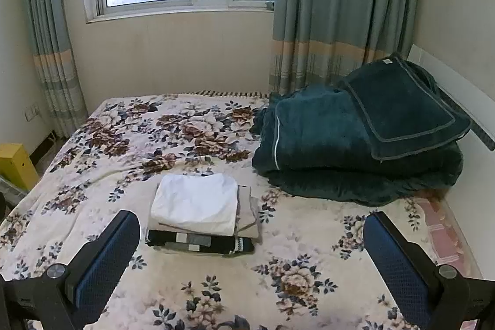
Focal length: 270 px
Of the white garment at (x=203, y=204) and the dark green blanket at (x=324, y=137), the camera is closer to the white garment.
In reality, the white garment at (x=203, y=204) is 23 centimeters wide.
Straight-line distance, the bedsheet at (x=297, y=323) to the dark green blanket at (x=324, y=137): 62 centimeters.
